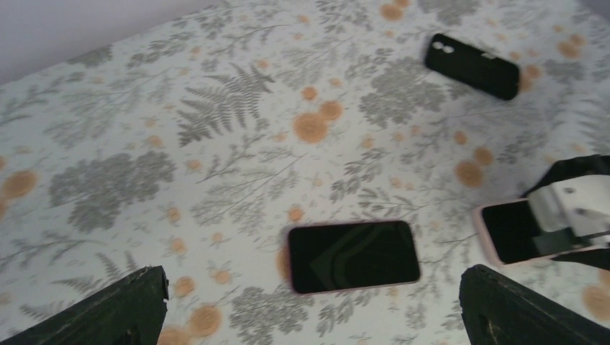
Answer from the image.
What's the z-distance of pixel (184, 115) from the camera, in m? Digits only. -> 0.393
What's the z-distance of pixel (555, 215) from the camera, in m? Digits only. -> 0.288
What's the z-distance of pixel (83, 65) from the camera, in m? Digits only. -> 0.404
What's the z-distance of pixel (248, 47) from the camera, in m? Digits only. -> 0.454
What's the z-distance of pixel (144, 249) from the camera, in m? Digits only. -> 0.322
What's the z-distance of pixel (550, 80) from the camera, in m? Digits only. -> 0.510
